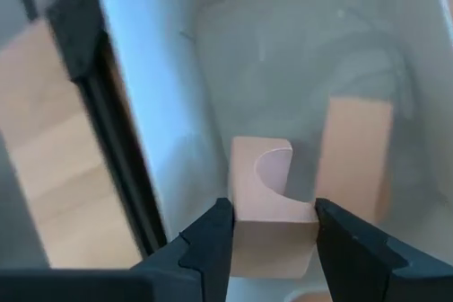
the white bin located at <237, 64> depth along approach from the jaw tips ... 5 inches
the white bin L/R of the gripper ... Left
lens-to-wood block located at <276, 220> distance ... 4 inches
the white bin above/below tool axis (wrist cam) ... 2 inches up
